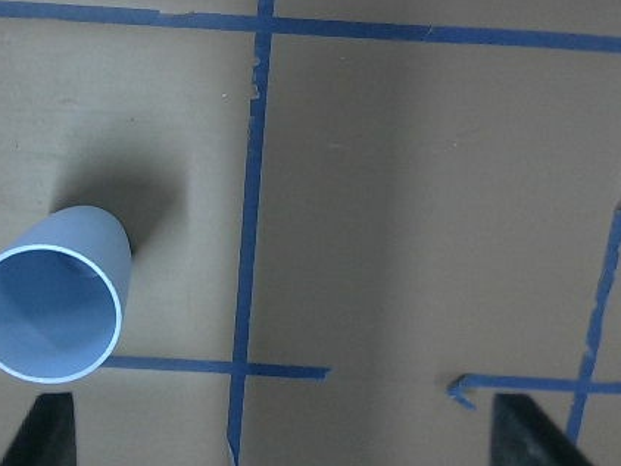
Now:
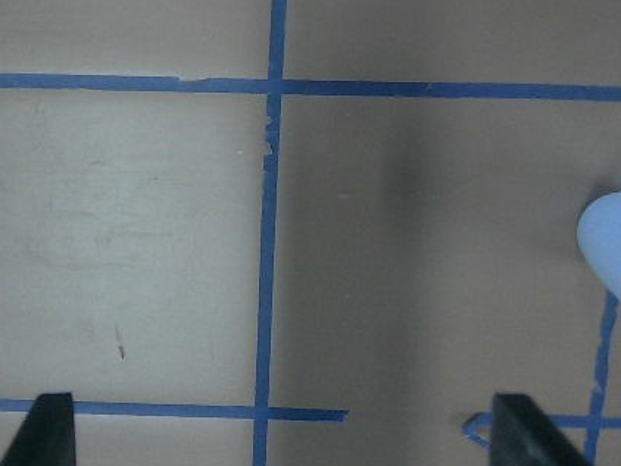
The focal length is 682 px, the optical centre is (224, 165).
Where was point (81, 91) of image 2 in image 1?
[51, 22]
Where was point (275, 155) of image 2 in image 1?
[263, 98]
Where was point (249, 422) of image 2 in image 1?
[226, 377]
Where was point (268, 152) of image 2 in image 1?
[255, 95]
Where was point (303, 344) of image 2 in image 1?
[284, 300]
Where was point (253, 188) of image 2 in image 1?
[237, 134]
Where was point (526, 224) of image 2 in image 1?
[524, 180]
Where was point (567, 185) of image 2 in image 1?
[570, 141]
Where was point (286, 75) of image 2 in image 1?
[276, 13]
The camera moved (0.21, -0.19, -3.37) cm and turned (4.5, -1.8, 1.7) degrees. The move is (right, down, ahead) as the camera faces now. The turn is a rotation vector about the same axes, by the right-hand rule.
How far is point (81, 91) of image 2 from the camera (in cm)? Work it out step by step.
Match in image 1: (51, 22)
Lens distortion: small
Corrected for the turn = (51, 22) rotated by (-4.5, 1.8, -1.7) degrees = (72, 83)
Parallax in x = 72 - 81 = -9 px, too small to triangulate
Depth by eye ≈ 45.8 cm
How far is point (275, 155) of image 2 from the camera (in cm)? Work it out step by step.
Match in image 1: (263, 98)
Lens distortion: small
Corrected for the turn = (263, 98) rotated by (-4.5, 1.8, -1.7) degrees = (283, 150)
Parallax in x = 283 - 275 = 8 px, too small to triangulate
Depth by eye ≈ 46.1 cm
